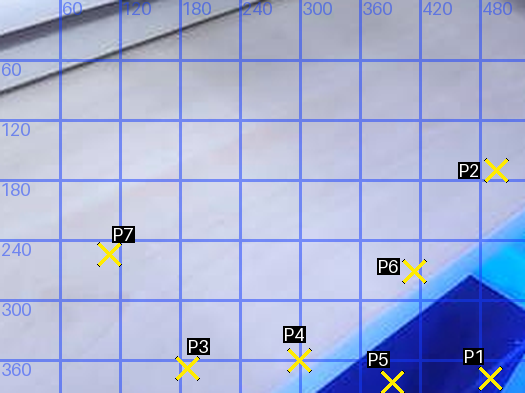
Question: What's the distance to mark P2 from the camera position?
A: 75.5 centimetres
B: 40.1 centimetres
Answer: B

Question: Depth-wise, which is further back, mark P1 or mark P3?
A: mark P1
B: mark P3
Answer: A

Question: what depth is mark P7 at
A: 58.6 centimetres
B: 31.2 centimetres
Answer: B

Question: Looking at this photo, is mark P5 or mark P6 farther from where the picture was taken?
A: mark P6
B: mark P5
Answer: B

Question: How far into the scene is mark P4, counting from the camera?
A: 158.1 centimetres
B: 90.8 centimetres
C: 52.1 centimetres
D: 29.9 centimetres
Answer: D

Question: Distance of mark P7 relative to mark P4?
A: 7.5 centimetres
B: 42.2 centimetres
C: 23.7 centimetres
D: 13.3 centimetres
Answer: A

